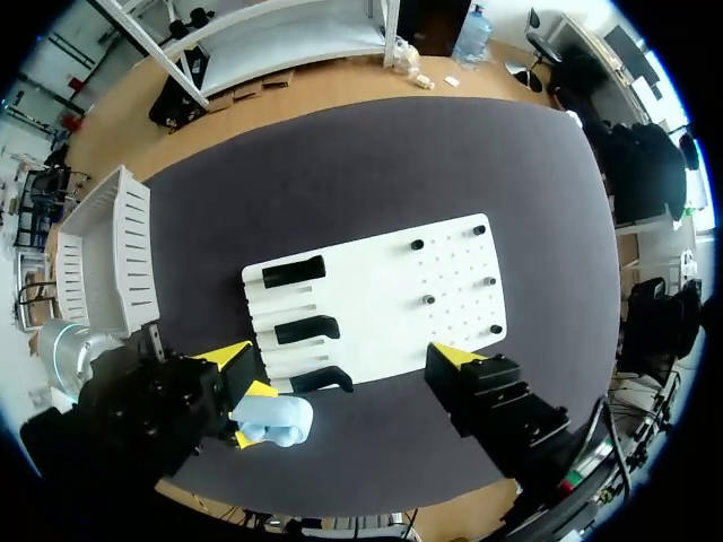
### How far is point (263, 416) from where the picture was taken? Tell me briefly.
The distance from the camera to point (263, 416) is 10.9 centimetres.

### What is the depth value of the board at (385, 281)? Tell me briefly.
The board at (385, 281) has a depth from the camera of 25.1 centimetres.

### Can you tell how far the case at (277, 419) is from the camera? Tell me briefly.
Looking through the camera, the case at (277, 419) is about 10.8 centimetres away.

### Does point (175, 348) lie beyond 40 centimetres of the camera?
no

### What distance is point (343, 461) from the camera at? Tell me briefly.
In this image, the depth of point (343, 461) is roughly 25.1 centimetres.

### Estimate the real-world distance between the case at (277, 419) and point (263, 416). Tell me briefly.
The actual distance between the case at (277, 419) and point (263, 416) is close to 0.8 centimetres.

